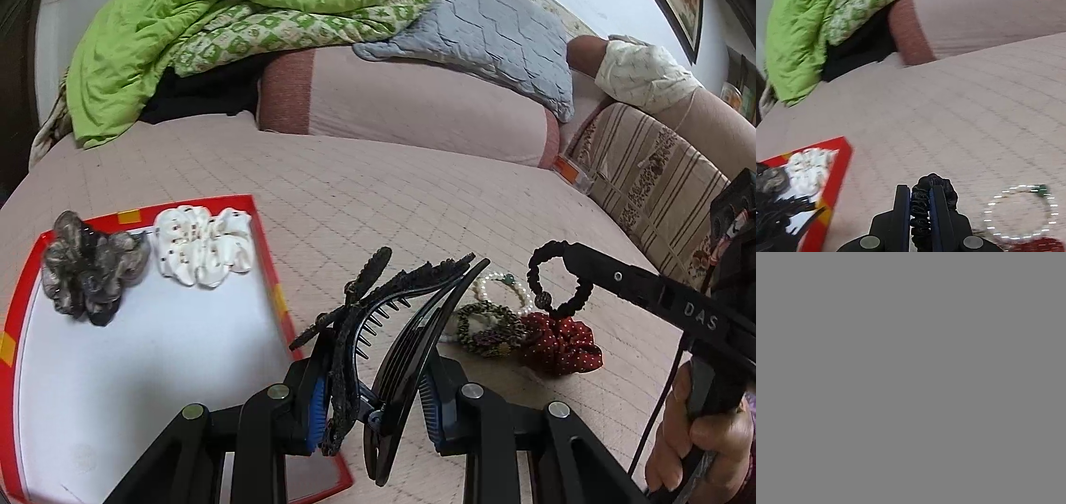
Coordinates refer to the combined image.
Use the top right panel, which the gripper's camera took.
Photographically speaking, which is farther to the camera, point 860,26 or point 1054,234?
point 860,26

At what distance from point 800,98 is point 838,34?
8.77 inches

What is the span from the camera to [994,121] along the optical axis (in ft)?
1.046

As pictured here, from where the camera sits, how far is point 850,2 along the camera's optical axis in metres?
0.615

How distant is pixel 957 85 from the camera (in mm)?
428

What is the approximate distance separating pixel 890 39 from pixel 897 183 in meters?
0.484

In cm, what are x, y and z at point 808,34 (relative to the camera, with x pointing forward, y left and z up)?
(66.7, 30.2, 27.0)

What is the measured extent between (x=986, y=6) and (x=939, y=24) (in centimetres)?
11.5

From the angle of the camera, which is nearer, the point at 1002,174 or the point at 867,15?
the point at 1002,174

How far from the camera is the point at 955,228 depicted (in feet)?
0.278

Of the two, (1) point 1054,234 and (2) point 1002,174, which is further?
(2) point 1002,174

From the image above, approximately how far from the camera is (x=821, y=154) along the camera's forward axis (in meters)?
0.359

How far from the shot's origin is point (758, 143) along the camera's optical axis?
0.653 metres

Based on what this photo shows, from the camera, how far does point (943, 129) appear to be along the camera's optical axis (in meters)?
0.350

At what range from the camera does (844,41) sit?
68.3 centimetres

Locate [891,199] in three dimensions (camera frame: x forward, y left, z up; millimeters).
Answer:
(288, 22, -86)

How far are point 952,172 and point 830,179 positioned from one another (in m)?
0.162
